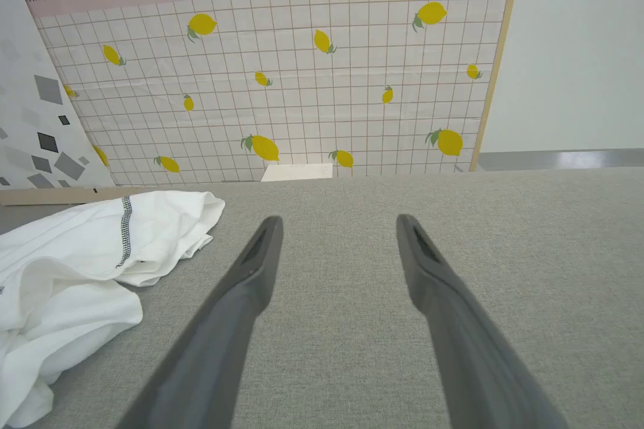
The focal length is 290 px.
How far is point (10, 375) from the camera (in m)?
0.173
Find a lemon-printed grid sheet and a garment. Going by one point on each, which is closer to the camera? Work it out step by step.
Lemon-printed grid sheet: at (225, 87), depth ~ 84.6 cm
Garment: at (42, 305), depth ~ 21.6 cm
Comparison: 21.6 < 84.6
Answer: garment
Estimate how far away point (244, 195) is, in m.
0.426
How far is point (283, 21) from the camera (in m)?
0.749
